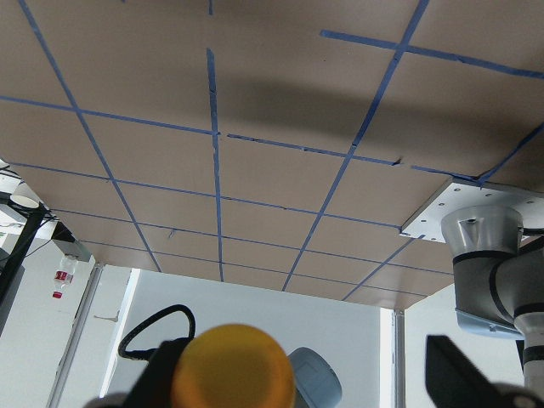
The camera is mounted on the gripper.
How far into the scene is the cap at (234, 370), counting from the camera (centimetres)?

12.5 centimetres

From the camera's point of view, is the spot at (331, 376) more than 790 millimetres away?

No

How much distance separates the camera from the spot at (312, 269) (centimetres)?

125.0 centimetres

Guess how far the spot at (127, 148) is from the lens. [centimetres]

75.7 centimetres

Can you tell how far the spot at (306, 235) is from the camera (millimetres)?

1018 millimetres

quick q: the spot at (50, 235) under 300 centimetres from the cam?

Yes

